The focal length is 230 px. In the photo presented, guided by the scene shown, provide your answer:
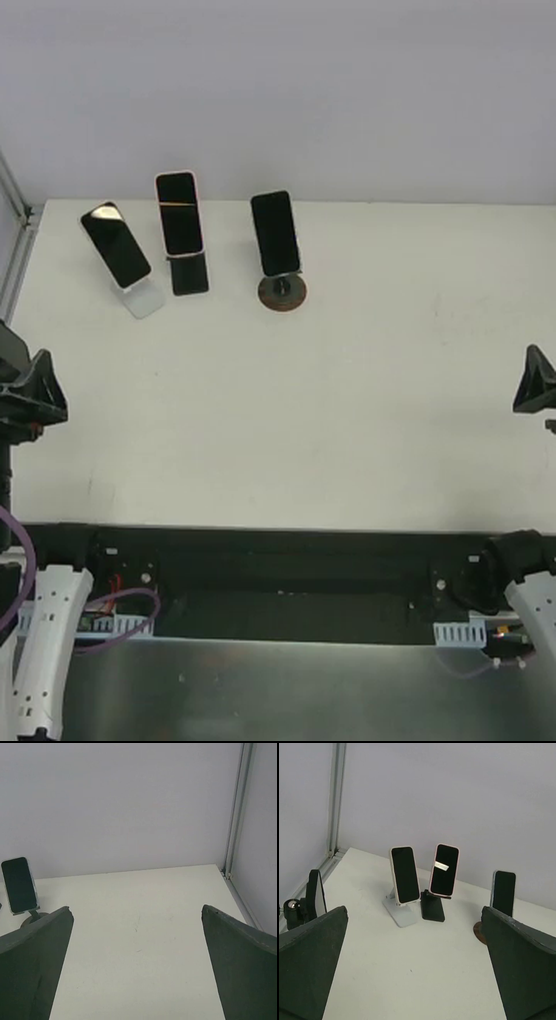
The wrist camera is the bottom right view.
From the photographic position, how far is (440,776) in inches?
26.50

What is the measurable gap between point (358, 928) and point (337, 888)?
0.155m

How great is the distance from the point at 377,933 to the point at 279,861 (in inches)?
11.50

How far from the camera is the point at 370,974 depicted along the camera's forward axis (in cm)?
48.9

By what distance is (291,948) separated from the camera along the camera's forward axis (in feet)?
0.272

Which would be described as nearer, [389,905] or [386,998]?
[386,998]

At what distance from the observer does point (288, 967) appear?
0.082 meters

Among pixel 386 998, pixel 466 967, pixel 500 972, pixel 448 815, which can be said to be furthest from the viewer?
pixel 448 815

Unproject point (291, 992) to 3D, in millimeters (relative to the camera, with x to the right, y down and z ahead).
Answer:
(-47, 42, 83)

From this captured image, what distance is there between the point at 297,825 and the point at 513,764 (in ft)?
1.985

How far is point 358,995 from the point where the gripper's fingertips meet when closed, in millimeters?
382

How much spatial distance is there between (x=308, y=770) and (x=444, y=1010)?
0.631 meters

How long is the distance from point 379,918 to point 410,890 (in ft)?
0.386

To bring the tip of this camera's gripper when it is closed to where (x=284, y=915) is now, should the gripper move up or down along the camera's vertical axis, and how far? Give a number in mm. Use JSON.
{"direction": "down", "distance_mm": 33}

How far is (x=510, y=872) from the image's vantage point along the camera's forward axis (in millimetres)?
639

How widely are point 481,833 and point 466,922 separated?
0.987 feet

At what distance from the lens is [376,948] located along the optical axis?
1.777 ft

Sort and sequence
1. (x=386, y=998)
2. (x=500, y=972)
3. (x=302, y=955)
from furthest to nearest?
(x=386, y=998), (x=500, y=972), (x=302, y=955)

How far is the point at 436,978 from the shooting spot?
525 millimetres

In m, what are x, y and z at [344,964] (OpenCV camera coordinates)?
(-0.158, 0.181, 0.489)

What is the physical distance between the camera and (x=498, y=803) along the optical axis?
0.701m

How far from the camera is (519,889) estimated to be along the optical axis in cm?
88.5

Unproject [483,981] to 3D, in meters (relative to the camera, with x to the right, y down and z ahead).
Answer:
(0.165, 0.248, 0.555)

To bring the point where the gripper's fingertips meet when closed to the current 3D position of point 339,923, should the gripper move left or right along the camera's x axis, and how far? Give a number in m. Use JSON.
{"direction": "left", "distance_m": 0.044}

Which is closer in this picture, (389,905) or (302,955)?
(302,955)

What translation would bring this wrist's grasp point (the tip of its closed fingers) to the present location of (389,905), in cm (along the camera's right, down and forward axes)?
(-7.9, 5.0, 50.8)

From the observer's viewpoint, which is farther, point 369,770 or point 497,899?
point 369,770
